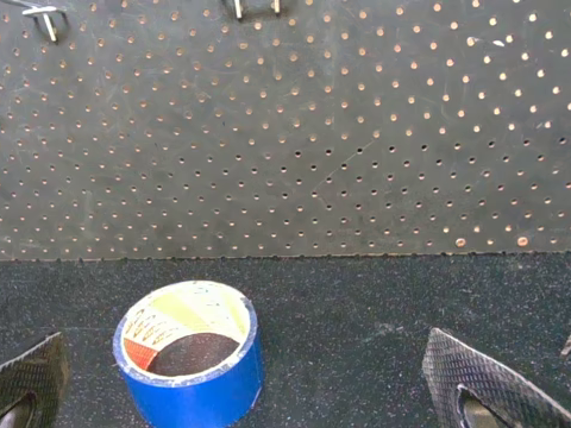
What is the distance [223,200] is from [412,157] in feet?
0.544

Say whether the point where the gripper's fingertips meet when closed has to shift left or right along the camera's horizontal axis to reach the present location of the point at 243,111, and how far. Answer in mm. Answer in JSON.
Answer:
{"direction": "left", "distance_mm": 25}

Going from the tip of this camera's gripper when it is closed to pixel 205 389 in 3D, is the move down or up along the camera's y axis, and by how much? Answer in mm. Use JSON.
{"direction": "down", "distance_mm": 66}

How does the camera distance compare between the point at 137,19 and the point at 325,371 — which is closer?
the point at 325,371

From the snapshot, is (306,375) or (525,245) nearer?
(306,375)

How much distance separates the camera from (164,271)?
36.9cm

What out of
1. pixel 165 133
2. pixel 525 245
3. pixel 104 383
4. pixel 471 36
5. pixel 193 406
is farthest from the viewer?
pixel 525 245

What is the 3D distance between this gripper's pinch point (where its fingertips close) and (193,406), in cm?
14.4

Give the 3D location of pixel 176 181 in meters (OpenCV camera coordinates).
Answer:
(-0.100, -0.030, 0.350)

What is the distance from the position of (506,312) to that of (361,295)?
10.4 centimetres

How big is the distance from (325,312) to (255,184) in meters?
0.124

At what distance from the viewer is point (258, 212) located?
0.359 meters

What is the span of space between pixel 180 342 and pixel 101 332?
7.1 cm

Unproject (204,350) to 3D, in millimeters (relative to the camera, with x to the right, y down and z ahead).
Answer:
(-61, 102, 285)

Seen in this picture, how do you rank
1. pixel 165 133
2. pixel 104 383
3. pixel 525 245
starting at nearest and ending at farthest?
pixel 104 383
pixel 165 133
pixel 525 245

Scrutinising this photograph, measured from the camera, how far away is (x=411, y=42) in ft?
0.960

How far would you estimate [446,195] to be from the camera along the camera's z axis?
342 millimetres

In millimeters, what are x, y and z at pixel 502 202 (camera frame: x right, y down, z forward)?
(179, -9, 342)

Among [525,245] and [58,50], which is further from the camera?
[525,245]

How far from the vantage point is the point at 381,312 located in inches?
12.27

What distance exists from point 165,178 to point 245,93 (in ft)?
0.352

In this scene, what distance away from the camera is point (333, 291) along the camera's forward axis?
33.4 centimetres

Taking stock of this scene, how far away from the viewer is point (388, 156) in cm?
33.0

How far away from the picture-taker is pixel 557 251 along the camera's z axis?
1.182 ft

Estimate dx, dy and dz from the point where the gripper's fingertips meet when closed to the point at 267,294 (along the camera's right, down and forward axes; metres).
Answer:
(-0.007, 0.038, 0.237)

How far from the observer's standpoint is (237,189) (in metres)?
0.350

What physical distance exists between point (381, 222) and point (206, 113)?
18.0 centimetres
